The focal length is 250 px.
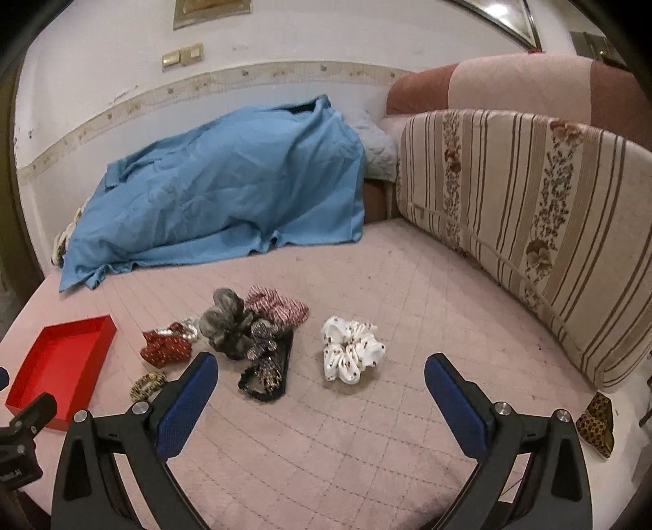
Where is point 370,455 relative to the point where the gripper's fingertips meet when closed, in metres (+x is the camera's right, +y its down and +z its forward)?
(0.045, 0.131, 0.064)

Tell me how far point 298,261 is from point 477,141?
0.450 m

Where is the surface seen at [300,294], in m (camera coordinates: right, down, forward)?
(-0.037, 0.023, 0.437)

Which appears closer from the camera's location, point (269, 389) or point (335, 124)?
point (269, 389)

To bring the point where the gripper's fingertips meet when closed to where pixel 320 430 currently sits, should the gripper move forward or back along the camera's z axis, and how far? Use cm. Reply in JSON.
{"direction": "forward", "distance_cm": 9.3}

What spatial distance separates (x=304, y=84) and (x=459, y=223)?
76.9cm

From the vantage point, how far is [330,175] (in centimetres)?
62.6

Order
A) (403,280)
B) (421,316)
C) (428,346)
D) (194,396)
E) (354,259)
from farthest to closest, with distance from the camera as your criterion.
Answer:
(354,259) > (403,280) > (421,316) > (428,346) > (194,396)

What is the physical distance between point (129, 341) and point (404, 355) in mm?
444

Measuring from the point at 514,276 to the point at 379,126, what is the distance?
752 millimetres

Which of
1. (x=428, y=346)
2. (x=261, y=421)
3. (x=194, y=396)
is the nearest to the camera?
(x=194, y=396)

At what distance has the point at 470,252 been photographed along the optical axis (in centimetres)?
47.4

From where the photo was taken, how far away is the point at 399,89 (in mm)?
700

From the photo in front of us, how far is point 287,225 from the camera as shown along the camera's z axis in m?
0.652

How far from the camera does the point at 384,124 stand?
789 millimetres

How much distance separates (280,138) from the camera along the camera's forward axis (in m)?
0.574

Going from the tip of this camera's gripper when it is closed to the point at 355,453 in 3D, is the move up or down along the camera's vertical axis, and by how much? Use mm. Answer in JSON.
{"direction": "down", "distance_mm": 129}

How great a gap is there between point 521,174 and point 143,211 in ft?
2.761

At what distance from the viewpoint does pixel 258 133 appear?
22.86 inches

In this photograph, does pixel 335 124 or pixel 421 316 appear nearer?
pixel 421 316

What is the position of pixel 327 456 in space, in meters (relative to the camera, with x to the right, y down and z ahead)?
(0.006, 0.168, 0.197)

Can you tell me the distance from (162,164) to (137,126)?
293 millimetres

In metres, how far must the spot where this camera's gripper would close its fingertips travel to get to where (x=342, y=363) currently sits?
0.148

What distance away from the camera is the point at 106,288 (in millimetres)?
480

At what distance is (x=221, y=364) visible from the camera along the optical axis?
30.6 centimetres

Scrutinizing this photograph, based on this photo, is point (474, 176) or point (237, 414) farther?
point (474, 176)

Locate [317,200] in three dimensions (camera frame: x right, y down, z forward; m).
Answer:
(-0.011, -0.215, 0.645)
